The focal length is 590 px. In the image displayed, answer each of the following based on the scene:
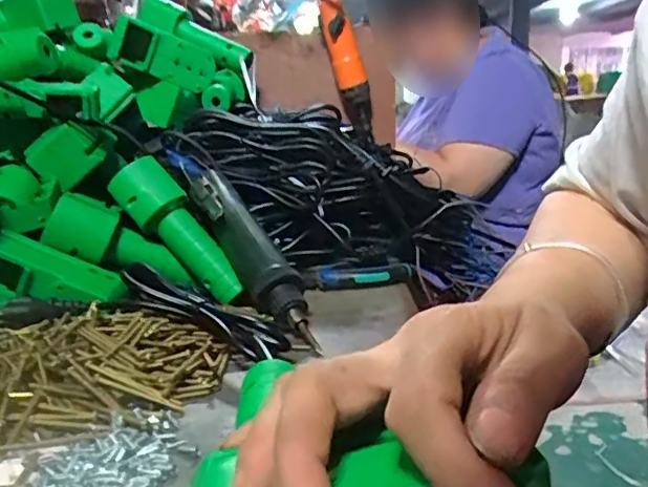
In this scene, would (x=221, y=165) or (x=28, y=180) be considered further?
(x=221, y=165)

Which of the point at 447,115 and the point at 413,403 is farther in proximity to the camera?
the point at 447,115

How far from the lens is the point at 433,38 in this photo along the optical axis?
53.12 inches

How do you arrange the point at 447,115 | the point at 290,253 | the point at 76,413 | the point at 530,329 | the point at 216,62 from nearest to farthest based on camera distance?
the point at 530,329, the point at 76,413, the point at 290,253, the point at 216,62, the point at 447,115

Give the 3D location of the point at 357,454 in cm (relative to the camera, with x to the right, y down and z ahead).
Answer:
(1.1, 6.8, 19.2)

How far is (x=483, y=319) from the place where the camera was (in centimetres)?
20.1

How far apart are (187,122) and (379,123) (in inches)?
11.56

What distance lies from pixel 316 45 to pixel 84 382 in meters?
0.631

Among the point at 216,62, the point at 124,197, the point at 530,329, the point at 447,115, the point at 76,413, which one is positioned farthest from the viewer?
the point at 447,115

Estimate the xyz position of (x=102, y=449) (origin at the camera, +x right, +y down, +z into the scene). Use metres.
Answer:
(-0.114, 0.106, 0.304)

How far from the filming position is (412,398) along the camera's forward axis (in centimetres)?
16.7

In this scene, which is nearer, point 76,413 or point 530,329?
point 530,329

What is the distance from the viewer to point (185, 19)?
2.546 ft

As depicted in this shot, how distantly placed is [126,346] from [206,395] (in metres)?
0.068

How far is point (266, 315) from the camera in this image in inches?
18.45

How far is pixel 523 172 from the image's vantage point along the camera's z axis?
1272 mm

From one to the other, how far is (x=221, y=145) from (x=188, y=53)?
0.144 m

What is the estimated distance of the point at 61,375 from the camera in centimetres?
35.3

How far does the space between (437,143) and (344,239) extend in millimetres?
710

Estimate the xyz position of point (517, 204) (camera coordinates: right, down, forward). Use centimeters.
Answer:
(42.1, -8.5, 128.6)

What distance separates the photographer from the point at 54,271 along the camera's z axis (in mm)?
459

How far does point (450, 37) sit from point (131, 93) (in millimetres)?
1001

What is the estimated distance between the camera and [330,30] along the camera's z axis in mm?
799
